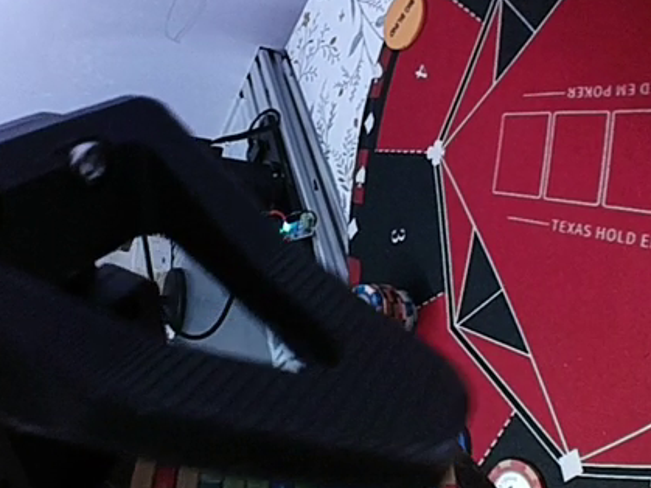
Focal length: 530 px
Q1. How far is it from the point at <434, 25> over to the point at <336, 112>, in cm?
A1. ~13.8 cm.

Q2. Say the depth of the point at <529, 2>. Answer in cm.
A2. ~26.7 cm.

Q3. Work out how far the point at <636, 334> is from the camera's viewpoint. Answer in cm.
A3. ~20.5 cm.

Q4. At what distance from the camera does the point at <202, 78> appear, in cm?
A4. ~65.8 cm.

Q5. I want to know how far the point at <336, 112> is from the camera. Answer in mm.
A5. ~458 mm.

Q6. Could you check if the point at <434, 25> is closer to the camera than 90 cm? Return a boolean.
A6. True

